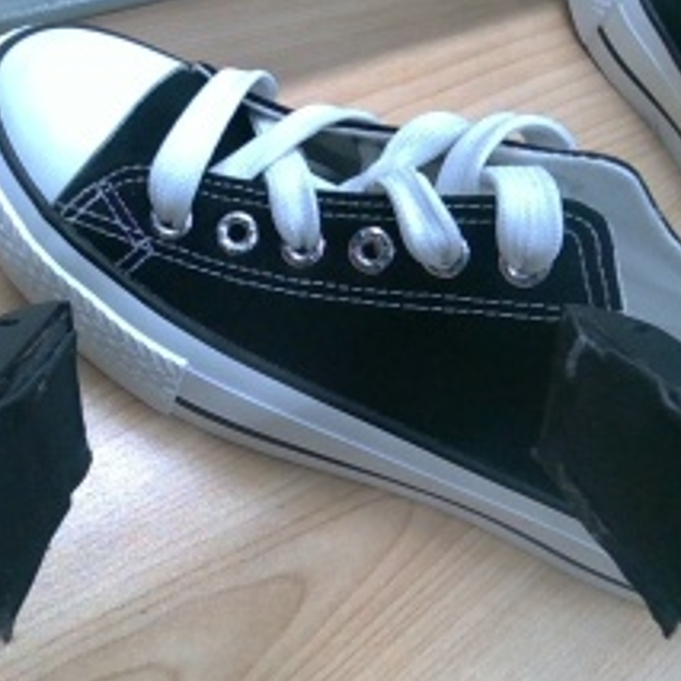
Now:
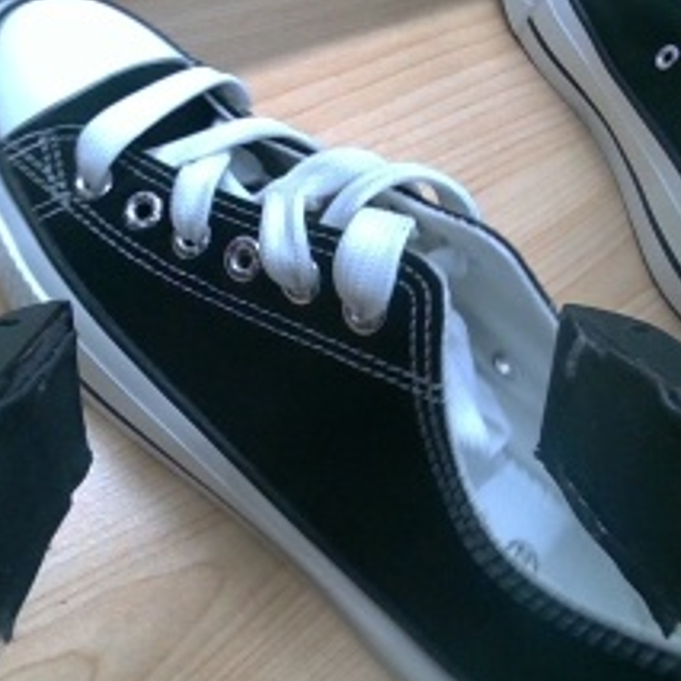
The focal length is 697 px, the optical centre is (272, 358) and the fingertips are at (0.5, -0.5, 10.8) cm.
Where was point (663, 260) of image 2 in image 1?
out of view
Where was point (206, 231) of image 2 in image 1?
[319, 237]
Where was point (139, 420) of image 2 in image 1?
[257, 421]
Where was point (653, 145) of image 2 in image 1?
out of view
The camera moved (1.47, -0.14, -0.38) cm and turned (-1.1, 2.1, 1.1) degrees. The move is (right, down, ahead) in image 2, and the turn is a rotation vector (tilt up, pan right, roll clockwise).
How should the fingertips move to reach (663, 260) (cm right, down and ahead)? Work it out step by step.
Match in image 1: out of view, so can't triangulate
Depth: about 26.1 cm
Right of the camera: about 14.8 cm
Down from the camera: about -3.7 cm
From the fingertips = (right, down, depth) - fingertips = (14.8, -3.7, 26.1) - (0.5, -0.5, 10.8) = (14.3, -3.2, 15.3) cm
Between the fingers? no
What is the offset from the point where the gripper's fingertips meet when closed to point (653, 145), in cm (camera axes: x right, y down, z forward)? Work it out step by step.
Match in image 1: out of view, so can't triangulate
Depth: about 26.4 cm
Right of the camera: about 14.6 cm
Down from the camera: about -8.2 cm
From the fingertips = (right, down, depth) - fingertips = (14.6, -8.2, 26.4) - (0.5, -0.5, 10.8) = (14.1, -7.7, 15.6) cm
Between the fingers? no
